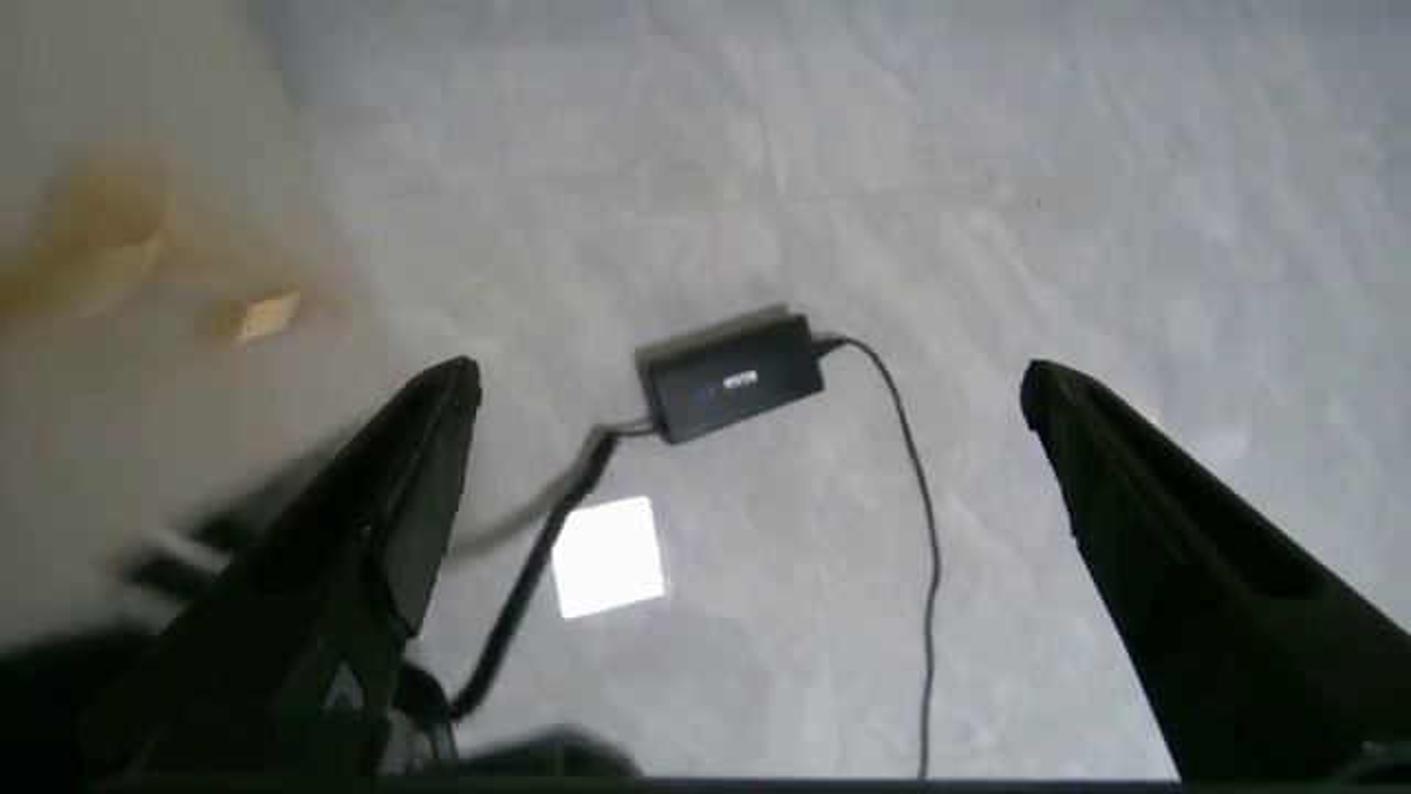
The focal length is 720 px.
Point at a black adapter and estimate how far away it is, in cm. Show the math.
Pixel: (737, 373)
Edge pixels: (648, 403), (813, 346)
Size in pixels = sqrt((813 - 648)^2 + (403 - 346)^2) = 175 px
Actual size: about 20.4 cm
Distance = focal length * actual size / size in pixels = 720 * 20.4 / 175 = 83.9 cm
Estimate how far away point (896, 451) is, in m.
0.95
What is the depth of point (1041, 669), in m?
1.07
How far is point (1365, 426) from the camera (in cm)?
125.3
